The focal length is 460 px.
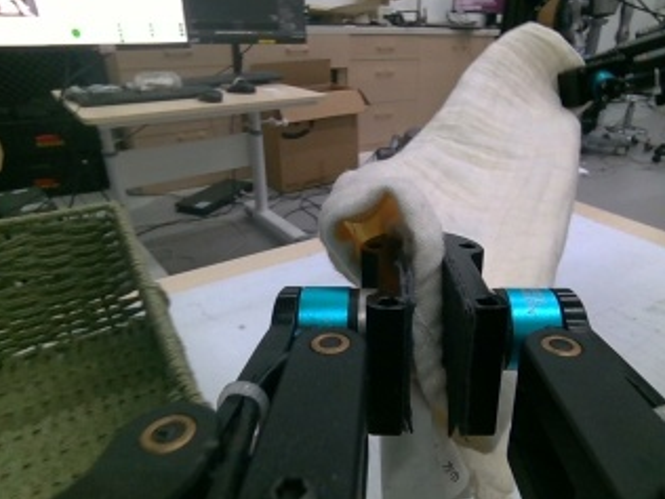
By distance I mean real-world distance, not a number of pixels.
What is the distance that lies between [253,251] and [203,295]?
1557 millimetres

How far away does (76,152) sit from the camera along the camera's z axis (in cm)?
256.7

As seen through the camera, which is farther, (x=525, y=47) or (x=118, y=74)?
(x=118, y=74)

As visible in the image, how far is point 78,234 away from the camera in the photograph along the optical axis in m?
0.381

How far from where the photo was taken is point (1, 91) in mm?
2542

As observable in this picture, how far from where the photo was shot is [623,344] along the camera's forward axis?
1.275 feet

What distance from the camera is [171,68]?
6.760 feet

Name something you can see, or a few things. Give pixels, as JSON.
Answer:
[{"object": "cloth", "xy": [485, 188]}]

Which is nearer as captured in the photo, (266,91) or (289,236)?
(266,91)

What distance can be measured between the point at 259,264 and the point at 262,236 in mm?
1612

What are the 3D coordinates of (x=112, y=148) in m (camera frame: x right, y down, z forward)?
(-0.795, -0.369, 1.736)

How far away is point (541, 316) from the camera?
7.8 cm

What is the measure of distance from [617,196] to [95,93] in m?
2.637

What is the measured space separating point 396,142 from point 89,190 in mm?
1834

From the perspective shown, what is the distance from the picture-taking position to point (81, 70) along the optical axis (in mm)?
1840

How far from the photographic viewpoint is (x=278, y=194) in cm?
260.5

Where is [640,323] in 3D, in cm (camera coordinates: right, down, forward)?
(29.8, 7.1, 41.5)

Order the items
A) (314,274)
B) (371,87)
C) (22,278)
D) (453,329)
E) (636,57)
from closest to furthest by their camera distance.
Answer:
(453,329) → (636,57) → (22,278) → (314,274) → (371,87)
